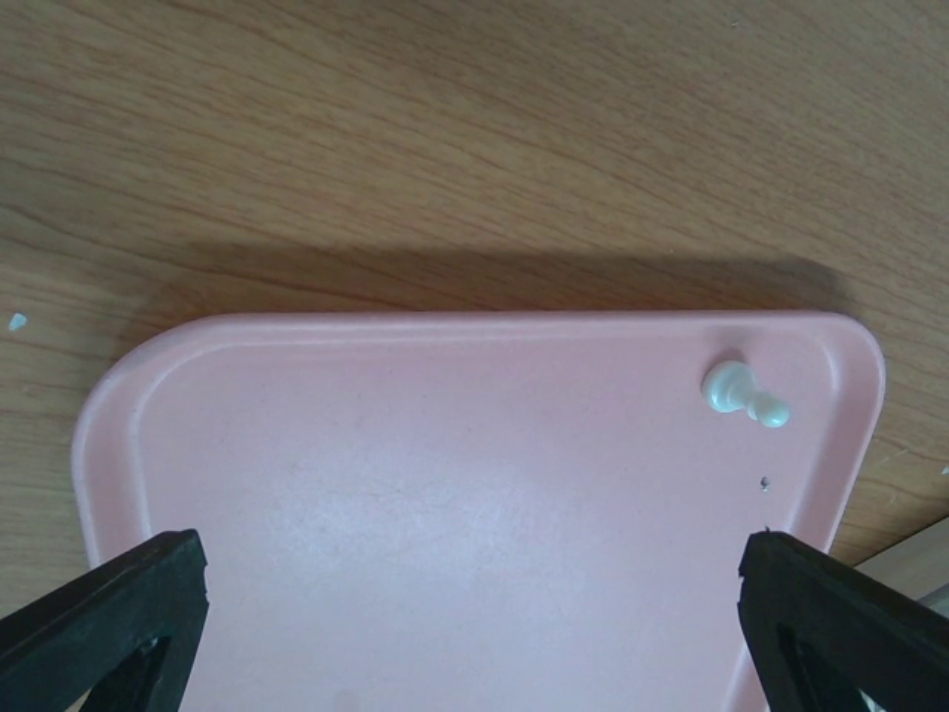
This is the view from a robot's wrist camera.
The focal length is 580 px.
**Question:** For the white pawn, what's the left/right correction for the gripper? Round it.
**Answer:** 3in right

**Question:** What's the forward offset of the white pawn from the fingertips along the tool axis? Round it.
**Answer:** 3in

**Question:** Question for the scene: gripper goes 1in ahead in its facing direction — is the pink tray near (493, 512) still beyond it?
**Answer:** Yes

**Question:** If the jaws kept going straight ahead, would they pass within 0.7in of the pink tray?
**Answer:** No

